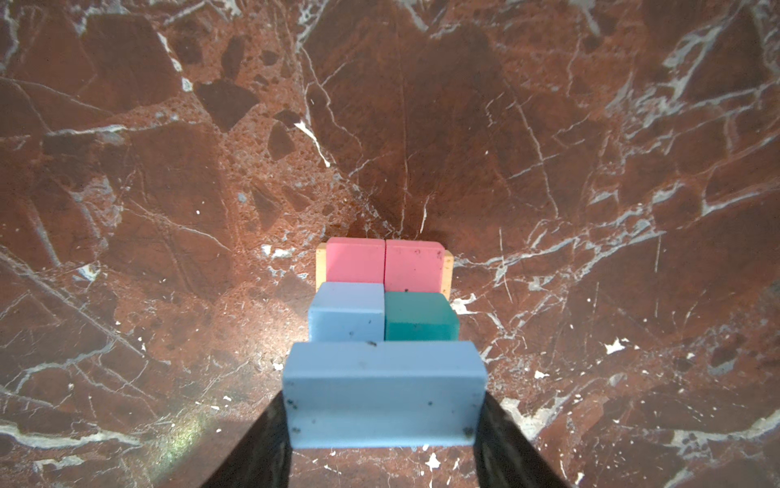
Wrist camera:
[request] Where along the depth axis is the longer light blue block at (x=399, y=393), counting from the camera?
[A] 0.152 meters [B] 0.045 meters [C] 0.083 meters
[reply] C
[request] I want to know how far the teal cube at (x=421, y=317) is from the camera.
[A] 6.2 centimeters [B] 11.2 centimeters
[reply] B
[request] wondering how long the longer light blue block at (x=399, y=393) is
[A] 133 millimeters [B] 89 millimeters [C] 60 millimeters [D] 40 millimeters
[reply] C
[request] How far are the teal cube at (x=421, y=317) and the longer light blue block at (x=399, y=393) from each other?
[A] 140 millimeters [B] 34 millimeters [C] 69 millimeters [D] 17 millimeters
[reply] B
